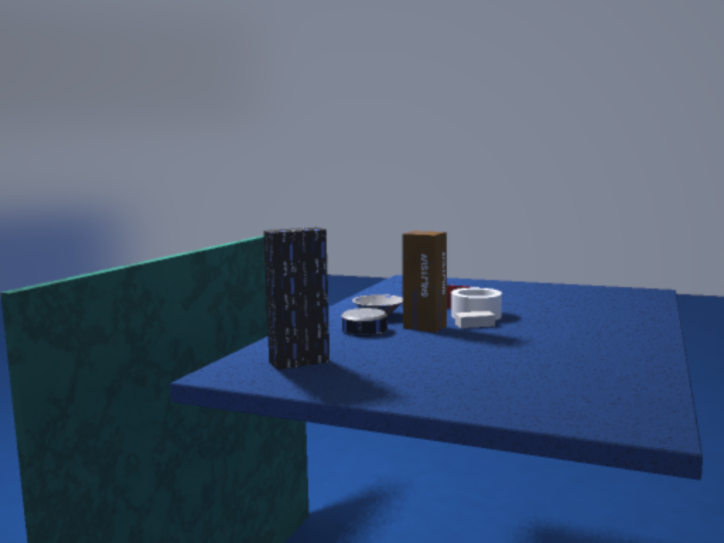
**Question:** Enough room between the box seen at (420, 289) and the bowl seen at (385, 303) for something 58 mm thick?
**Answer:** no

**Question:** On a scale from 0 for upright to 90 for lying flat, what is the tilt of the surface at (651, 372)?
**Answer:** approximately 90 degrees

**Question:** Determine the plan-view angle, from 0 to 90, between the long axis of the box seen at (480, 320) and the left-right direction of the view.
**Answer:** approximately 10 degrees

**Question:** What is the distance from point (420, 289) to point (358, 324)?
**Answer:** approximately 133 mm

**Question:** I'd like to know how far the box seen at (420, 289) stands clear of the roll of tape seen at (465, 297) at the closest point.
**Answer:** approximately 62 mm

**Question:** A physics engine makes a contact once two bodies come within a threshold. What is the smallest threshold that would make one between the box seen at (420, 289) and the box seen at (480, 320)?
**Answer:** approximately 22 mm

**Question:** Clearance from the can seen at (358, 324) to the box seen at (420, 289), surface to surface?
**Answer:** approximately 31 mm

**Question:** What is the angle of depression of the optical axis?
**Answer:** approximately 10 degrees

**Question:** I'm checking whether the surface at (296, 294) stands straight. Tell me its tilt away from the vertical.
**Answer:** approximately 0 degrees

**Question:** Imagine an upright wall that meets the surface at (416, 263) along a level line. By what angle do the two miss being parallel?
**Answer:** approximately 0 degrees

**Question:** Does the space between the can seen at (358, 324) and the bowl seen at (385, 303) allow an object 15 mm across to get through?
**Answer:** yes

